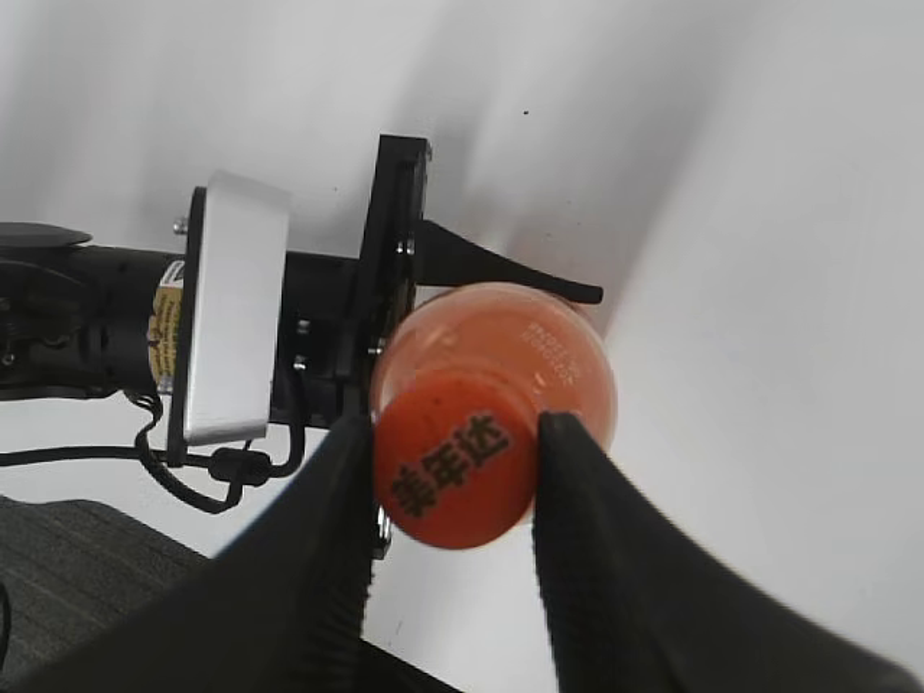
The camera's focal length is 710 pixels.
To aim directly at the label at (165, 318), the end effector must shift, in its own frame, down.
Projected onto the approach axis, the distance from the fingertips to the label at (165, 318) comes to 0.134 meters.
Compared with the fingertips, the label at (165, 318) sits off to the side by 0.102 meters to the left.
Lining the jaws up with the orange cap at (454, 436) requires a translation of 0.001 meters to the left and 0.008 meters up.
